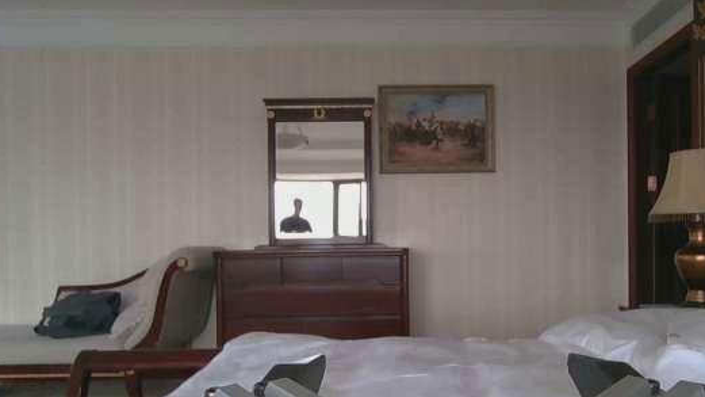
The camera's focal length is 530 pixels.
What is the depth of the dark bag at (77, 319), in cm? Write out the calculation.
Physical size ≈ 25.7 cm
Edge pixels: (77, 293), (77, 336)
Size in pixels = 336 - 293 = 43 px
Depth = focal length × physical size / size in pixels = 530 × 25.7 / 43 = 316.8 cm
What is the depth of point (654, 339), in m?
1.297
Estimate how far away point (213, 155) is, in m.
3.620
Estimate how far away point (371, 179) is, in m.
3.638
